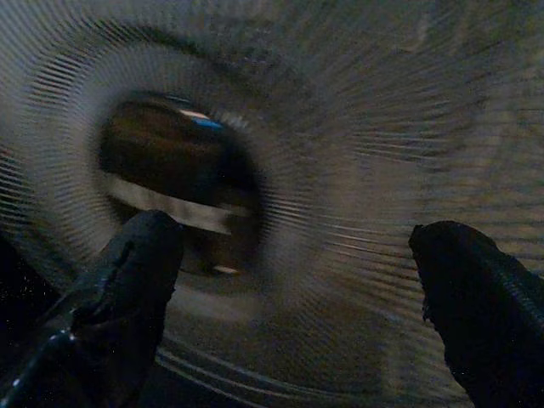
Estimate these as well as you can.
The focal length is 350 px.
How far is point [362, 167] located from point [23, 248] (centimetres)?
24.9 cm
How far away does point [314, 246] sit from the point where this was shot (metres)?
0.154 m
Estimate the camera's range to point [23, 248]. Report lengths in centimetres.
24.7 cm
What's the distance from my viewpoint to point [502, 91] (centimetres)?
9.7 cm
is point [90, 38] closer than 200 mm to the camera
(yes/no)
yes
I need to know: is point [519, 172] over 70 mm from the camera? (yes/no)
yes
